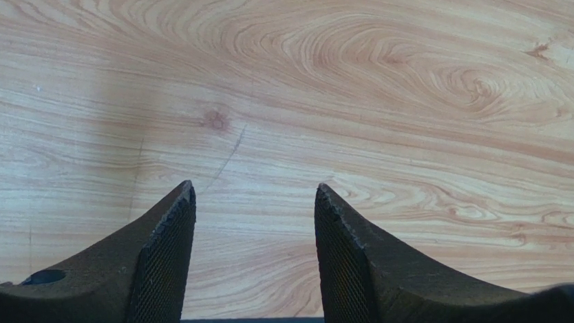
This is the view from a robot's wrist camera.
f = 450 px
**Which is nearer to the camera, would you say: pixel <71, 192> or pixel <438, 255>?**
pixel <71, 192>

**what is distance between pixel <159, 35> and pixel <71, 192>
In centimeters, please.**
9.6

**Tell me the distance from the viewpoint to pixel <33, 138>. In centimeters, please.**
21.8

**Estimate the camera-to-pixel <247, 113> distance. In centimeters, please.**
26.3

